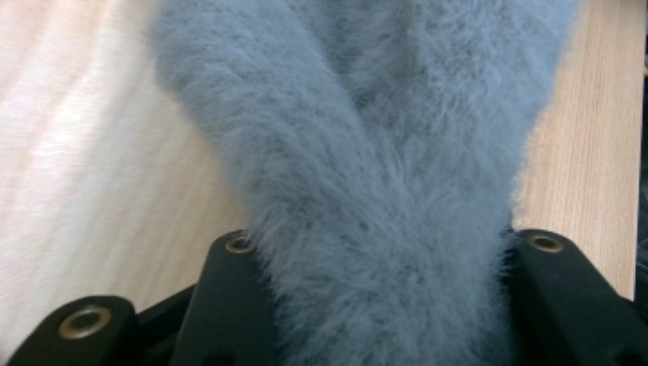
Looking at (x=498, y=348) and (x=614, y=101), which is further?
(x=614, y=101)

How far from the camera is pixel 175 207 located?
0.397ft

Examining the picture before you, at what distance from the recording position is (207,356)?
53 mm

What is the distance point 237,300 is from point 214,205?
64mm

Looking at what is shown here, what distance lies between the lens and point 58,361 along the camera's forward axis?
5.4 cm

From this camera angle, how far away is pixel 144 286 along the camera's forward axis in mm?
113

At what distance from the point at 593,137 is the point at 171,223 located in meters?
0.187

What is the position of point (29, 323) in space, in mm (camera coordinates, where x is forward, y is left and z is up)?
(104, 76, -37)

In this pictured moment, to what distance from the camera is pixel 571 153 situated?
172 mm

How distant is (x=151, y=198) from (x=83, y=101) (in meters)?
0.036

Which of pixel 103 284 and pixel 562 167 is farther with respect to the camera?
pixel 562 167

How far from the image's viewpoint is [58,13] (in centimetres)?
12.7

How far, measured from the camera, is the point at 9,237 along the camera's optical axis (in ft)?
0.353

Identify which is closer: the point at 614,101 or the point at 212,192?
the point at 212,192

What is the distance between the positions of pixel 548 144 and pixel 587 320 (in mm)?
136

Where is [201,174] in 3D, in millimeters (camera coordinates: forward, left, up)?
(126, 39, 3)

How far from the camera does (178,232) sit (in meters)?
0.119
